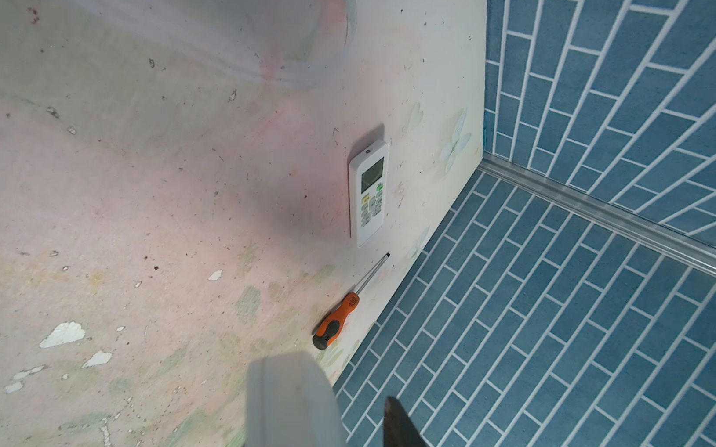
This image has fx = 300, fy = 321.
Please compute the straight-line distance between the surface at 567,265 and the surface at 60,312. Approximately 32.1 inches
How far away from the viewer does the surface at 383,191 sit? Approximately 14.9 inches
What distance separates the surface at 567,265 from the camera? Approximately 26.7 inches
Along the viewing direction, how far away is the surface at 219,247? Approximately 9.2 inches
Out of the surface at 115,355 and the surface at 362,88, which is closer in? The surface at 115,355
